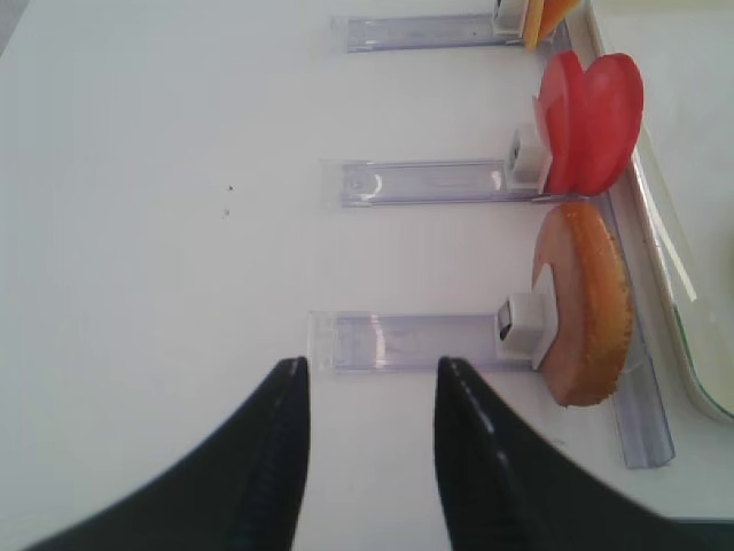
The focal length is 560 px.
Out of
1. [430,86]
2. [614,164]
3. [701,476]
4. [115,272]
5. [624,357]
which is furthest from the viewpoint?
[430,86]

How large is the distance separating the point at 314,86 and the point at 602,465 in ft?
1.098

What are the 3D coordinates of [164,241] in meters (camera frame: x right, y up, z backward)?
(-0.140, 0.005, -0.387)

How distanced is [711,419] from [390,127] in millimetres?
273

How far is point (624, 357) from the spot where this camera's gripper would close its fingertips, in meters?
0.159

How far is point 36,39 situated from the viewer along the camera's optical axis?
20.19 inches

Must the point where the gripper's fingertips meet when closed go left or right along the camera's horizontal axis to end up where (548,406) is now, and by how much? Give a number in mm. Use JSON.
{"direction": "right", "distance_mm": 95}

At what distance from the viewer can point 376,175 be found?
0.400 m

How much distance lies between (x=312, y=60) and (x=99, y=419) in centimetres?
31.2

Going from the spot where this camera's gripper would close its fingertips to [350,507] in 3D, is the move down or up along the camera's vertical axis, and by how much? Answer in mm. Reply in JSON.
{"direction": "down", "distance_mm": 104}

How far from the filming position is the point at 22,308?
0.373m

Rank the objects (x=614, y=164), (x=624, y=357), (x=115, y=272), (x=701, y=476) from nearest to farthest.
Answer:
(x=624, y=357) < (x=701, y=476) < (x=614, y=164) < (x=115, y=272)

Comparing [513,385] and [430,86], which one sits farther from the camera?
[430,86]

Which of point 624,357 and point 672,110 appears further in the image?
point 672,110

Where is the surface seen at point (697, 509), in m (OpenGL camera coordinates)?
(0.158, -0.124, -0.270)

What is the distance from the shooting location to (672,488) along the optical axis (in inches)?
10.84

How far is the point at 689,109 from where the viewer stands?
0.390 meters

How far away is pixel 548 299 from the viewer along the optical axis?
275mm

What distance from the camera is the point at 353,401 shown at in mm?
318

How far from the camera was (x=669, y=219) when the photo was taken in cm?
34.2

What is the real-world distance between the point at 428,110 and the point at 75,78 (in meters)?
0.303

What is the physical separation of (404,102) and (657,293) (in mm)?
225

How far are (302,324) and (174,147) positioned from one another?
7.28 inches

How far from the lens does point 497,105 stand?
0.426 meters

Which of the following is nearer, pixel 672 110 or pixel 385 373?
pixel 385 373

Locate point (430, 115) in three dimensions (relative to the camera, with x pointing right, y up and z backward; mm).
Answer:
(47, 102, -426)

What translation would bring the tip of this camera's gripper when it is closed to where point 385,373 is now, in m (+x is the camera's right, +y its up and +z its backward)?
(0.009, -0.044, -0.203)
